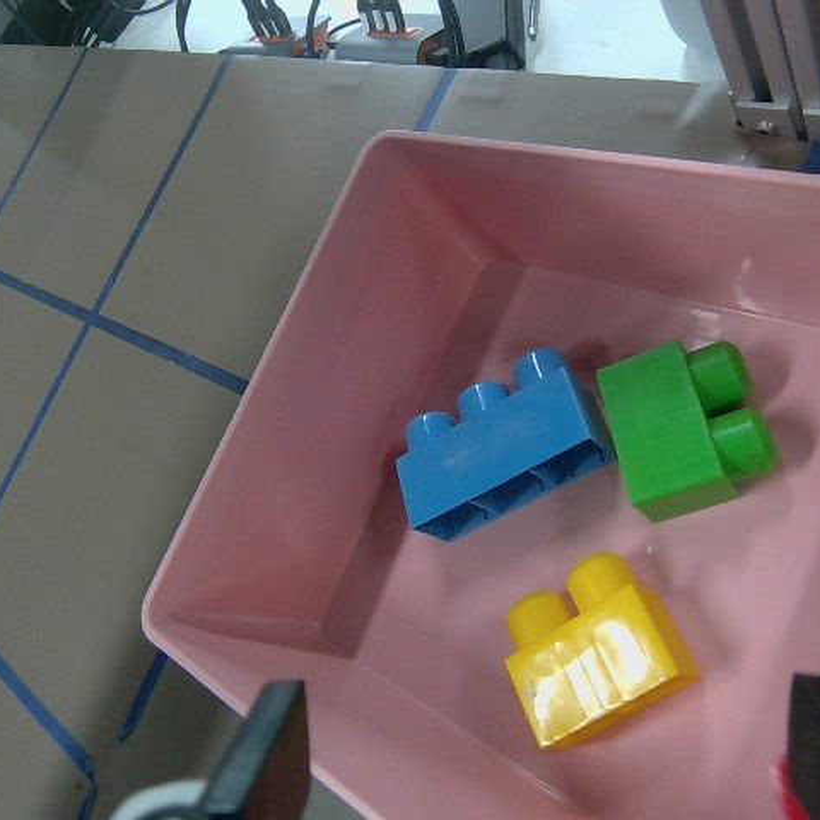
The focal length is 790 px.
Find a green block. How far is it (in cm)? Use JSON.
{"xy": [689, 443], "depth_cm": 31.3}
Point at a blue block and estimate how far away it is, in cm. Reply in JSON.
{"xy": [518, 445], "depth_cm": 34.9}
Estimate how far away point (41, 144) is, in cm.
76.5
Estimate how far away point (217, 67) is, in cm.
65.2
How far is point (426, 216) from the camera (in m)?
0.395
